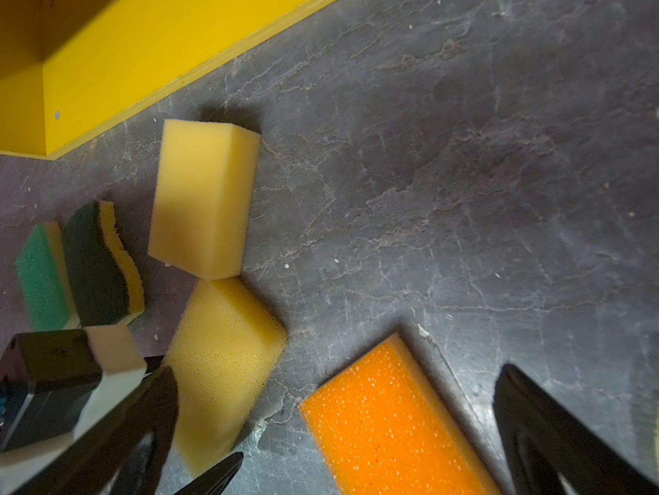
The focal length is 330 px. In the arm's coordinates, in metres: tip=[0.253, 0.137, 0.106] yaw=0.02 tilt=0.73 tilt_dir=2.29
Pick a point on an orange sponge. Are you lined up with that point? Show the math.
Orange sponge: at (390, 438)
Going straight down, the gripper lands at: (421, 315)
Error right in the image ~ -0.011 m
Error up in the image ~ -0.054 m
Image right, in the arm's axes = (cos(yaw), sin(yaw)) = (cos(0.02), sin(0.02)) = (1.000, 0.020)
Image up, in the arm's axes = (-sin(yaw), cos(yaw)) = (-0.020, 1.000)
Move = error right * image right + error up * image up = -0.011 * (1.000, 0.020) + (-0.054) * (-0.020, 1.000) = (-0.010, -0.054) m
New position = tip + move = (0.253, 0.137) + (-0.010, -0.054) = (0.243, 0.083) m
Length of the move = sqrt((-0.010)**2 + (-0.054)**2) = 0.055 m
Lined up (within 0.02 m)? 0.055 >= 0.02, so no
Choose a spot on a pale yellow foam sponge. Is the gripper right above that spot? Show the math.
Pale yellow foam sponge: at (209, 153)
Going straight down, the gripper lands at: (421, 315)
Error right in the image ~ -0.132 m
Error up in the image ~ 0.091 m
Image right, in the arm's axes = (cos(yaw), sin(yaw)) = (cos(0.02), sin(0.02)) = (1.000, 0.020)
Image up, in the arm's axes = (-sin(yaw), cos(yaw)) = (-0.020, 1.000)
Move = error right * image right + error up * image up = -0.132 * (1.000, 0.020) + 0.091 * (-0.020, 1.000) = (-0.134, 0.088) m
New position = tip + move = (0.253, 0.137) + (-0.134, 0.088) = (0.119, 0.225) m
Length of the move = sqrt((-0.134)**2 + 0.088**2) = 0.160 m
Lined up (within 0.02 m)? 0.160 >= 0.02, so no
